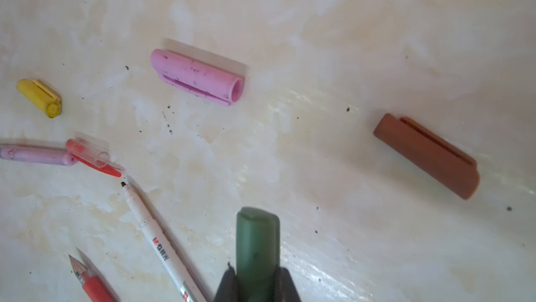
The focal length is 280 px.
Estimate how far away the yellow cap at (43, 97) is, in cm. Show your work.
Real span ≈ 4.1 cm
Opposite edges: (22, 79), (61, 112)
Apparent span = √((61 − 22)² + (112 − 79)²) = 51 px
Depth = focal length × real span / apparent span = 280 × 4.1 / 51 = 22.5 cm
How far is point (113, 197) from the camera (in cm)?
20.2
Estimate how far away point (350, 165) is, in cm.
13.5
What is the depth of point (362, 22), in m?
0.126
